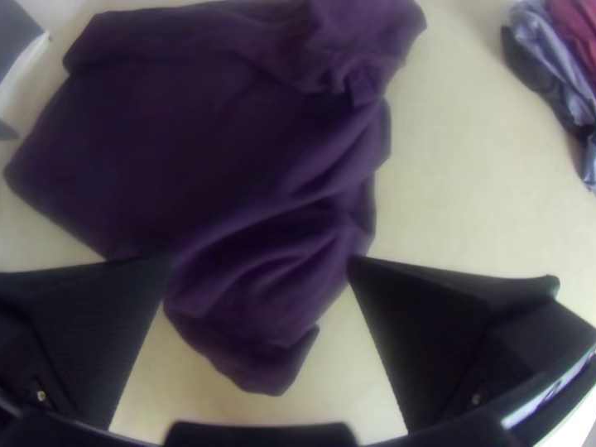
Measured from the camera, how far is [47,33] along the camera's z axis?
1.367 feet

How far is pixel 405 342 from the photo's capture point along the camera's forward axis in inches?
2.93

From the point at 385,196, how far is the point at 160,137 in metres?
0.209

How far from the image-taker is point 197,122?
23.6 cm

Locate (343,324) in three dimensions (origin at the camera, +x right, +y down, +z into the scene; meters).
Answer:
(0.032, 0.070, 0.187)

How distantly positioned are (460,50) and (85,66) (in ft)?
1.727

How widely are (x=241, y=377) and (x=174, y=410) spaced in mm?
81

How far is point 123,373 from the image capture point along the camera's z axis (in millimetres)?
69

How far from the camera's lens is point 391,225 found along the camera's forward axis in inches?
7.86

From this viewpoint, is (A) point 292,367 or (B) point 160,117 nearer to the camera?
(A) point 292,367

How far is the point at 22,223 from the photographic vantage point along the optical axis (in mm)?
260

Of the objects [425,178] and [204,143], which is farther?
[204,143]

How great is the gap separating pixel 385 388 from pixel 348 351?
0.136 ft

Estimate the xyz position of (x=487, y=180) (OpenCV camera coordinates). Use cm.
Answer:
(15.8, -3.0, 19.5)

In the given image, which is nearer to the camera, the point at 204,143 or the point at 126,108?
the point at 204,143

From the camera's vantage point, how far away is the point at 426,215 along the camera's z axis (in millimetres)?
197

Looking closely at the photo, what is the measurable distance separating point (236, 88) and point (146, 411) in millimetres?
307

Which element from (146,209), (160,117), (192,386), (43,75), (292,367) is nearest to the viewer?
(292,367)

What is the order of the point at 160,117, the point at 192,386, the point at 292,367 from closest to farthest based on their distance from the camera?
1. the point at 292,367
2. the point at 192,386
3. the point at 160,117

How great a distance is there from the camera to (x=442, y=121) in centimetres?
21.3

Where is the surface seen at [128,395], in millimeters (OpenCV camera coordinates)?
(-143, 162, 187)

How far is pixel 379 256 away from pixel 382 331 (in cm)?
11.3

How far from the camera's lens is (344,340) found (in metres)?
0.184
